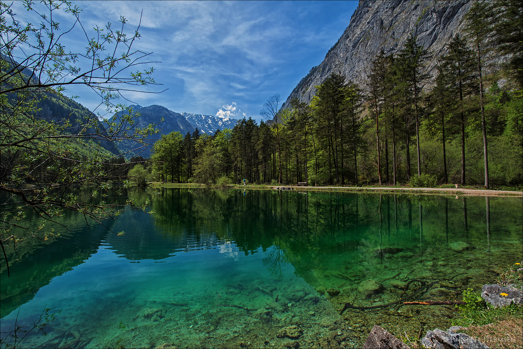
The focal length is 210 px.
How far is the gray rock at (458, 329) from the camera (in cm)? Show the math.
Opposite edges: (446, 330), (467, 329)
Real size: about 30.1 cm
Size in pixels = sqrt((467 - 446)^2 + (330 - 329)^2) = 21 px
Depth = focal length * real size / size in pixels = 210 * 30.1 / 21 = 301.0 cm
